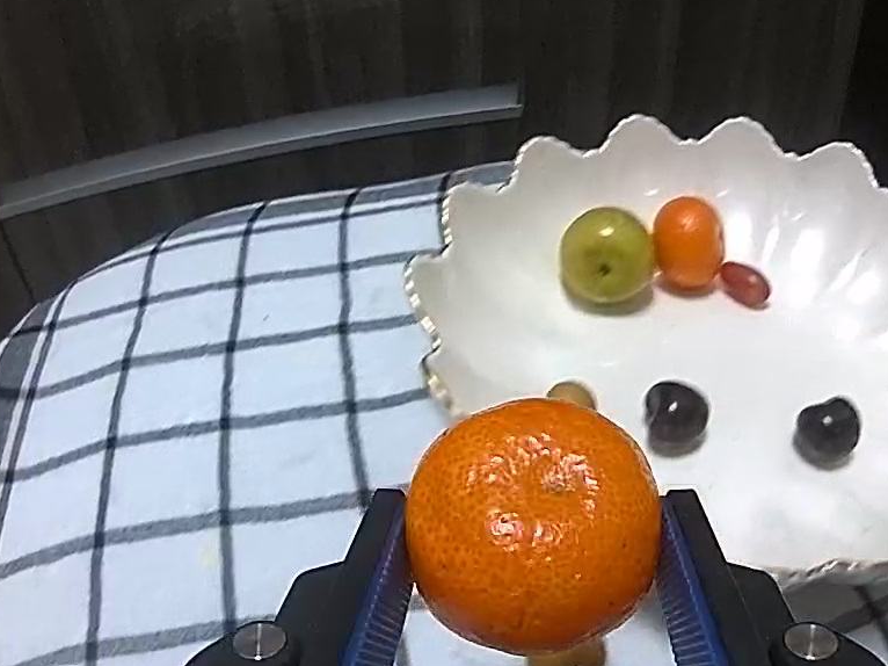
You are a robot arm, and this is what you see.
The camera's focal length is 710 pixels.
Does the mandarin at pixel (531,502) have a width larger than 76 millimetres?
no

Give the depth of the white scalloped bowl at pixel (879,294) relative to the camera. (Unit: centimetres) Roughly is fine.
35 centimetres

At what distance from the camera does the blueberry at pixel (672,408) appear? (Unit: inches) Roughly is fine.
11 inches

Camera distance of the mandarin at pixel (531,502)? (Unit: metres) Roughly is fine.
0.11 metres

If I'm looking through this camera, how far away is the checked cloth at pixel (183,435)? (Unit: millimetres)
298 millimetres

